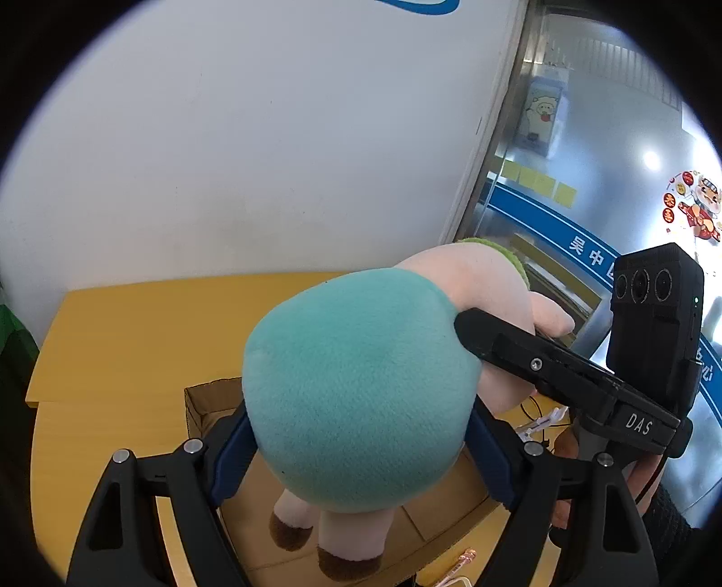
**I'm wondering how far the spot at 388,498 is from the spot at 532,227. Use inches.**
Approximately 39 inches.

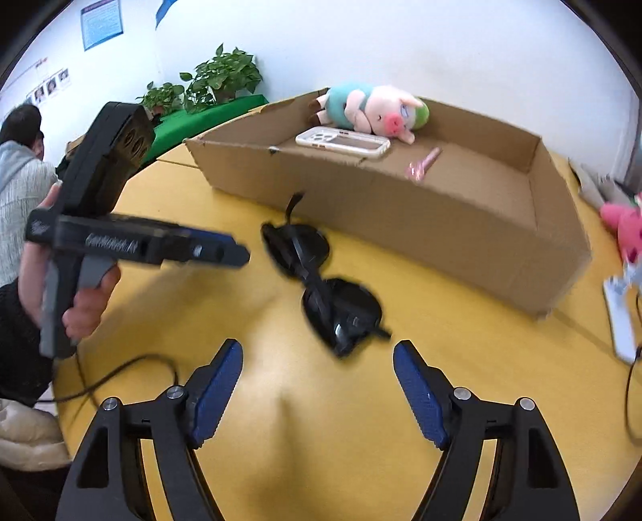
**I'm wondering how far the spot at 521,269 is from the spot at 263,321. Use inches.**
Approximately 8 inches.

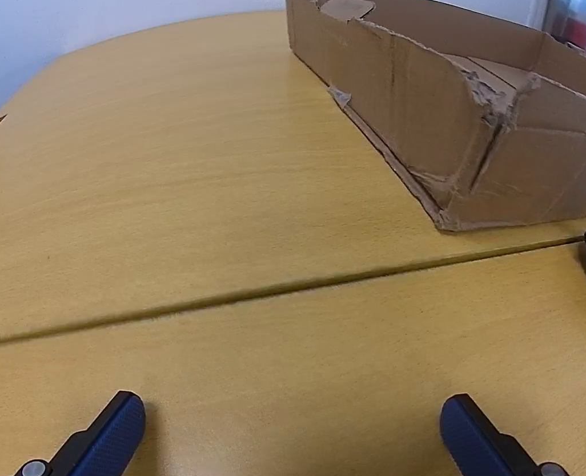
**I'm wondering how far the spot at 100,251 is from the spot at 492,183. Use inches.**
Approximately 7 inches.

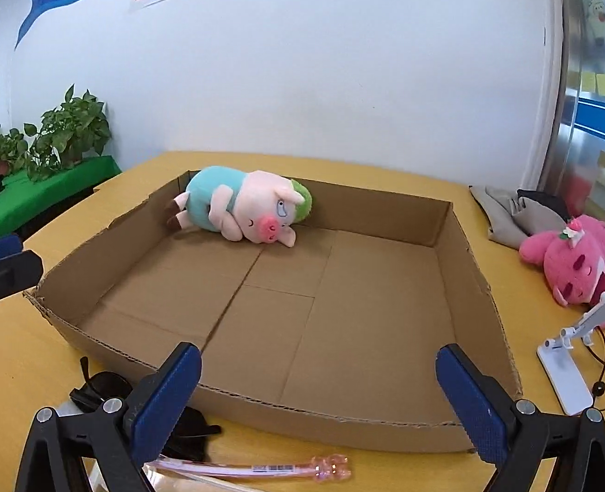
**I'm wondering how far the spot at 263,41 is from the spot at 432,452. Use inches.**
Approximately 40 inches.

